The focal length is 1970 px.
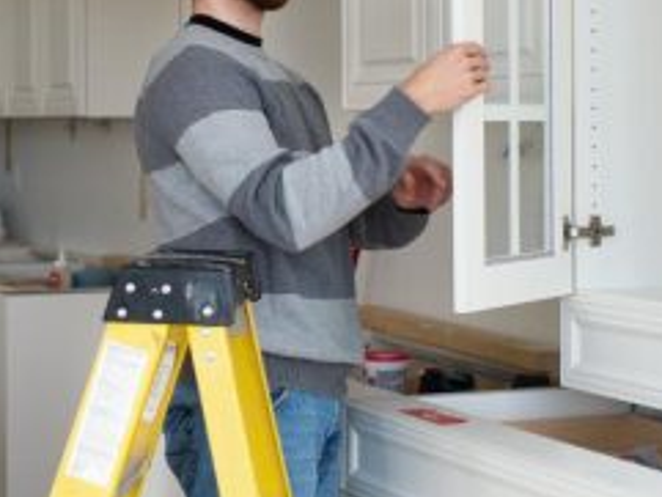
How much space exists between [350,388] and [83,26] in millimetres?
3000

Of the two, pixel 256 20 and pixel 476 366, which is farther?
pixel 476 366

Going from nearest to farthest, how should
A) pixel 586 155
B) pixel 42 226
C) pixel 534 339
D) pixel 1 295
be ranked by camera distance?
pixel 586 155 < pixel 534 339 < pixel 1 295 < pixel 42 226

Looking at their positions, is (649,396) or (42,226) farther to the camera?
(42,226)

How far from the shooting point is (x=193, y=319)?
2.65 meters

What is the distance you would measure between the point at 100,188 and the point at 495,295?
398 cm

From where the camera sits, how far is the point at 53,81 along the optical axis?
21.6 feet

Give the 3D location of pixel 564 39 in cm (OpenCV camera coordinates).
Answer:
(39, -35, 330)

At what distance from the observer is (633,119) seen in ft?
11.2

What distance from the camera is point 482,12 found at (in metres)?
3.05

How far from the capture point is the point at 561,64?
3.28 m

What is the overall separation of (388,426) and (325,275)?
0.38 meters

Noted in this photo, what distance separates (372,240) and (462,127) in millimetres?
341

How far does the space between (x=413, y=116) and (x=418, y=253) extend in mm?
1662

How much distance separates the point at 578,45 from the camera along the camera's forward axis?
333 centimetres

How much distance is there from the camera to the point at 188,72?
2.90 meters

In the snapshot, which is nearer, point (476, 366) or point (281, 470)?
point (281, 470)

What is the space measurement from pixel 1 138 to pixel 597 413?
5.15m

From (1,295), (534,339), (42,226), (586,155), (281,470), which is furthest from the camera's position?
(42,226)

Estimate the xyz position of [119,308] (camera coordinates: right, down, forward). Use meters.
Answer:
(-0.29, 0.08, 2.69)

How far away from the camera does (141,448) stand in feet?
9.00

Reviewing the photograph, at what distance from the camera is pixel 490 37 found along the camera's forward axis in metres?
3.13

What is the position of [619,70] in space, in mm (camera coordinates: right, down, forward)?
(490, -304, 3391)
